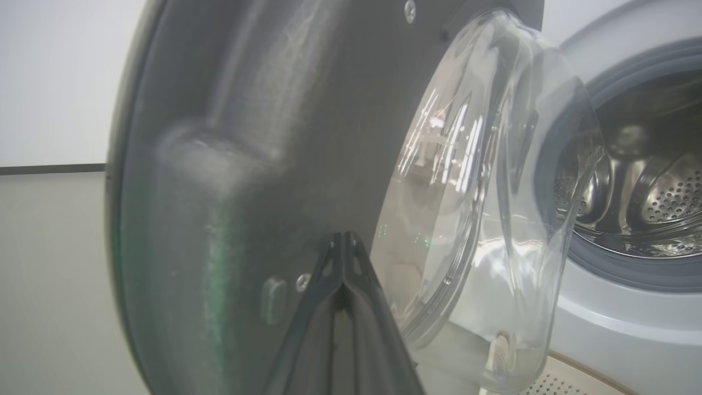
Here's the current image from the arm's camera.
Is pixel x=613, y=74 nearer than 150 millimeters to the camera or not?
no

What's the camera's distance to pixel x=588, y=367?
461 millimeters

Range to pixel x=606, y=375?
441 millimeters

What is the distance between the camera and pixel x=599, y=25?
315 millimeters

